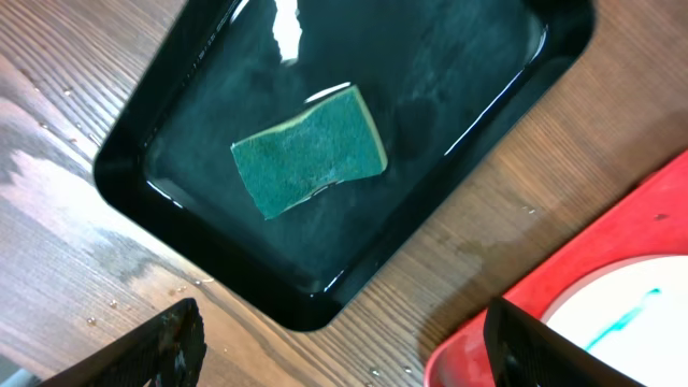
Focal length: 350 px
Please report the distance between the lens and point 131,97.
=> That's 20.7 centimeters.
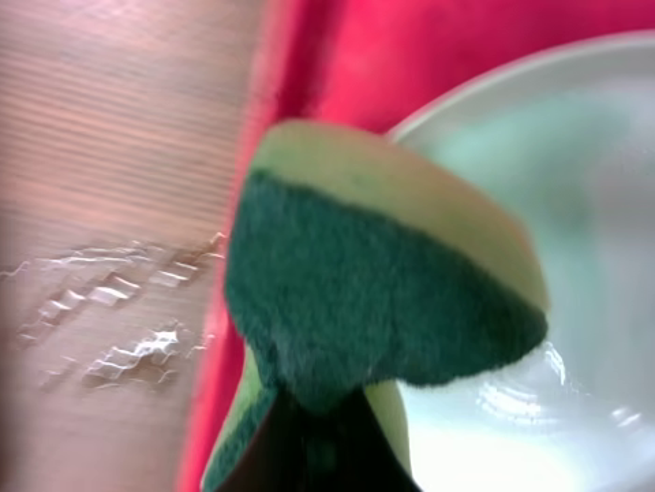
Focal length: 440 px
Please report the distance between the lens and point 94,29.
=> That's 12.2 centimeters.
